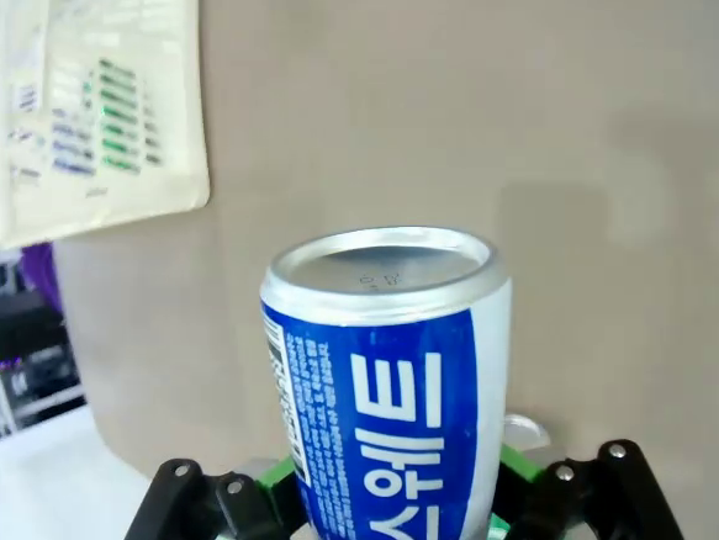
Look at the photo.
Query: What's the depth to the spot at pixel [484, 418]?
Result: Approx. 8.5 cm.
Query: farther from camera: the spot at pixel [62, 95] or the spot at pixel [227, 0]?
Result: The spot at pixel [227, 0].
Query: What distance separates the spot at pixel [283, 138] from the camera?
Result: Approx. 27.6 cm.
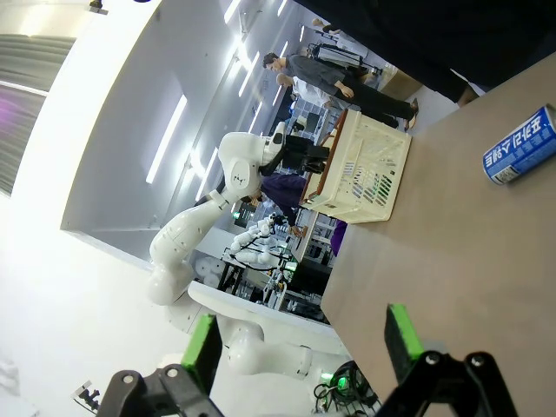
Query: What's the depth to the spot at pixel [534, 188]?
Result: Approx. 29.8 cm.
Query: farther from camera: the spot at pixel [234, 168] or the spot at pixel [100, 346]?
Result: The spot at pixel [100, 346].
Query: What distance separates the spot at pixel [252, 175] from the camera?
Result: Approx. 80.7 cm.
